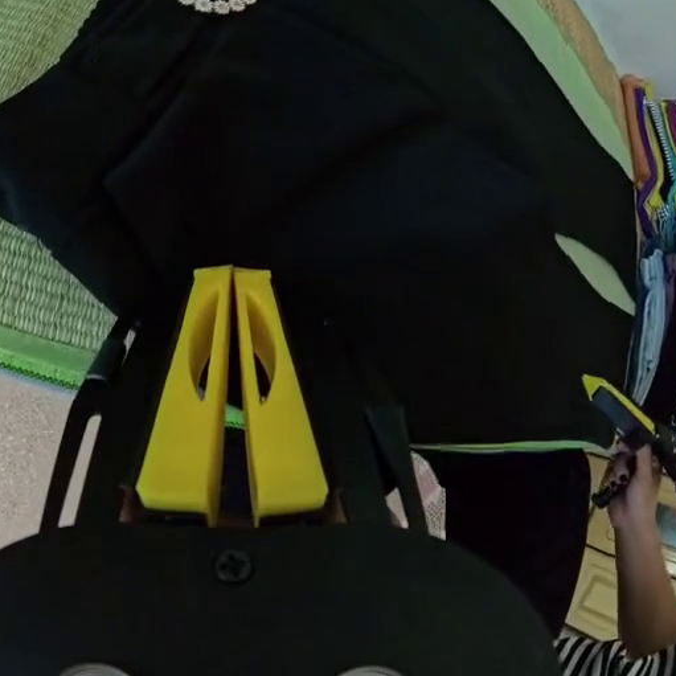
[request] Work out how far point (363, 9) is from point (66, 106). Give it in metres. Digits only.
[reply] 0.293
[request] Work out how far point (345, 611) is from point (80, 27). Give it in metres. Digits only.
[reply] 0.314
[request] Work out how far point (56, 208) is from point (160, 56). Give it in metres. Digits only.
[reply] 0.129
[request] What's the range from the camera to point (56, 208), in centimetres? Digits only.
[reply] 15.8
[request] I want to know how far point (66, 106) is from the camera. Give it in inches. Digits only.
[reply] 6.0
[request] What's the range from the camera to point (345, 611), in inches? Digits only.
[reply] 2.0
